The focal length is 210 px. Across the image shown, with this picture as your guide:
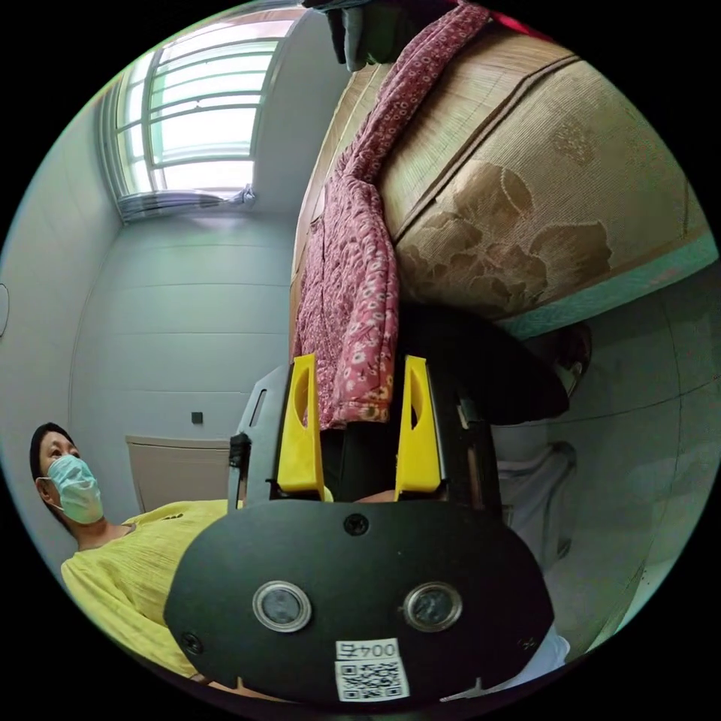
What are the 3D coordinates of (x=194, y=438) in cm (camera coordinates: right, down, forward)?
(-154.9, 65.7, 151.1)

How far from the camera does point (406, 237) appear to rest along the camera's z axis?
0.22m

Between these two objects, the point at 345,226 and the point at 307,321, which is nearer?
the point at 345,226

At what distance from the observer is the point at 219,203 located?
1770 millimetres

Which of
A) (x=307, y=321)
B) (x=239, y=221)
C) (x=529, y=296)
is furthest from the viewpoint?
(x=239, y=221)

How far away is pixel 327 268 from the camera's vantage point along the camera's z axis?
46.9cm

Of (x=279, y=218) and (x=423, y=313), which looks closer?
(x=423, y=313)

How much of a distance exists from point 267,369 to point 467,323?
195.5cm

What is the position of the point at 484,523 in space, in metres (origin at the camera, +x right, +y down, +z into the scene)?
(0.034, 0.043, 0.042)

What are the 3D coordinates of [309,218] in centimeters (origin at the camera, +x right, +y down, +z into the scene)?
(-30.6, -86.1, 102.5)

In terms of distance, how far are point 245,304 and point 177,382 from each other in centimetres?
103.0

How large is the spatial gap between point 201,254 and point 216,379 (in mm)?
1470

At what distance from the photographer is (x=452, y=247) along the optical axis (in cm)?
17.7

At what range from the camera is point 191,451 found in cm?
144.7

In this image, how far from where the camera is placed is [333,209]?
0.45m

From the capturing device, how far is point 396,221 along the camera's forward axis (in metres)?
0.23

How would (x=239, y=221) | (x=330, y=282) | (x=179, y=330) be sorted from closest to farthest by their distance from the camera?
(x=330, y=282) < (x=179, y=330) < (x=239, y=221)

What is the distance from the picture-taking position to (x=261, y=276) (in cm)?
201.2

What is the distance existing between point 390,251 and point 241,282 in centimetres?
228.6

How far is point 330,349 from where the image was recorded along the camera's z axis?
1.473ft

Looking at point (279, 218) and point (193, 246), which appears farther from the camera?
point (279, 218)

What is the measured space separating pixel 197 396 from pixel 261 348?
2.562ft

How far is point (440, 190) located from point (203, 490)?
2.37m
